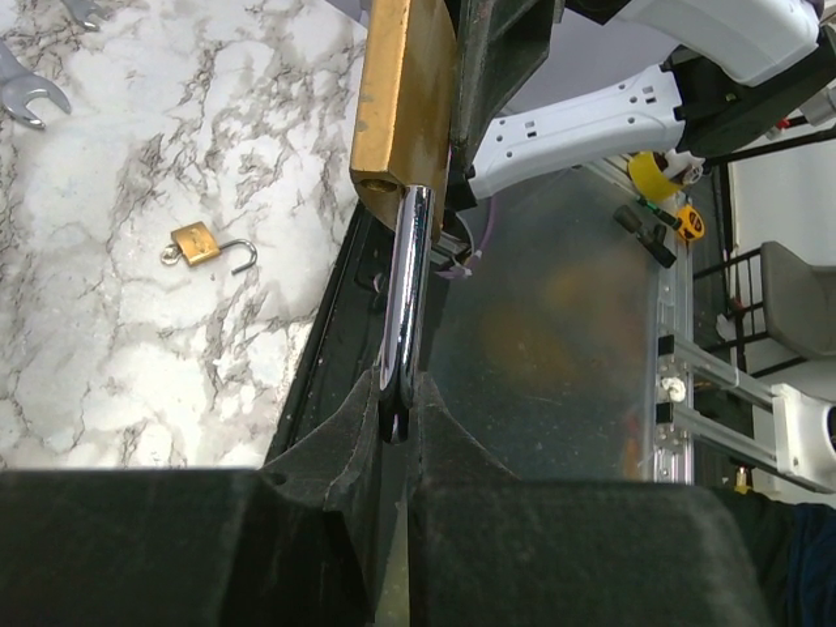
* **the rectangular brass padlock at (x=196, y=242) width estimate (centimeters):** 3.1
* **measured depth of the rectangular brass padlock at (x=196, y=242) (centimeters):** 48.1
